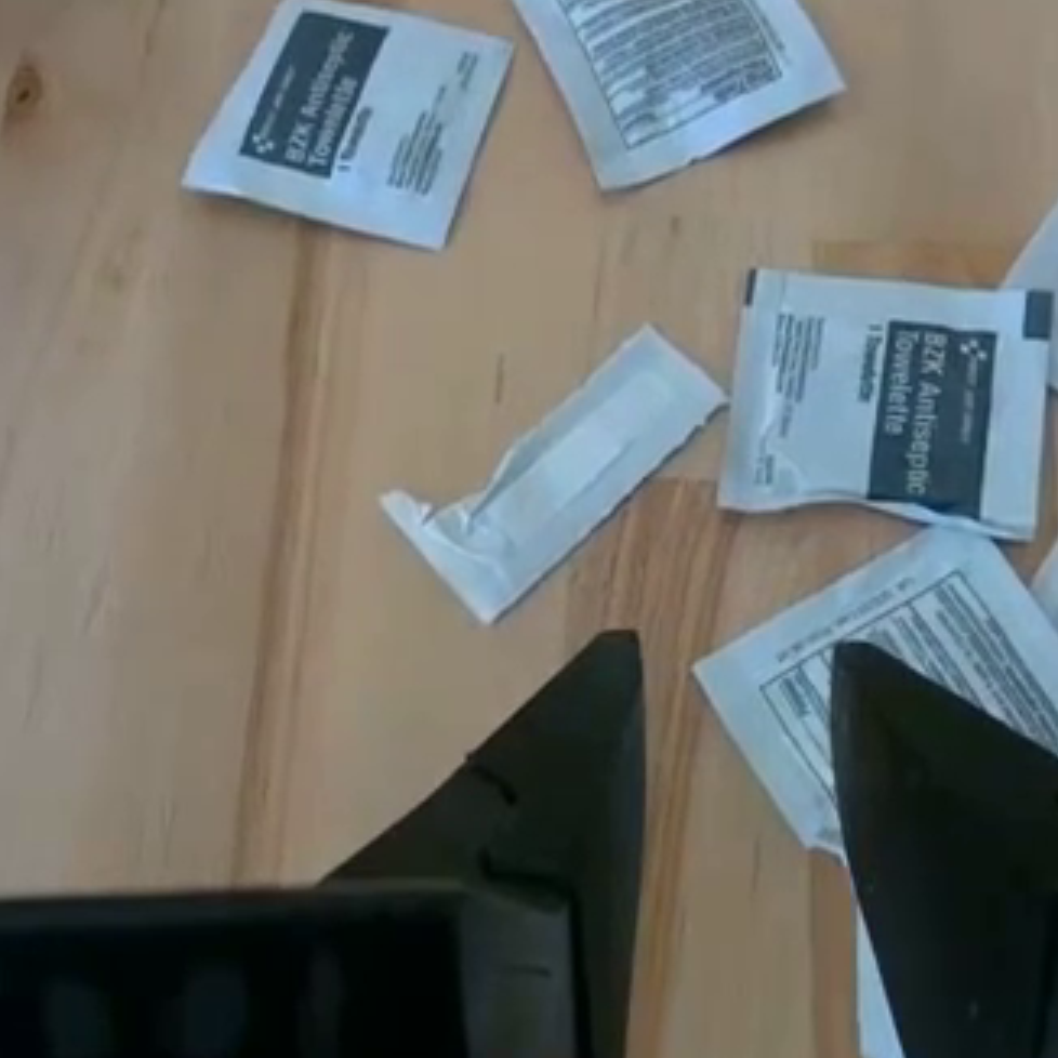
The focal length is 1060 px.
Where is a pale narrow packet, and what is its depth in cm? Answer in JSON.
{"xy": [494, 540], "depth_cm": 19.2}
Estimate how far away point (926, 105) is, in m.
0.207
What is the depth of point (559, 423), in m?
0.196
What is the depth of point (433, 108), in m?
0.215
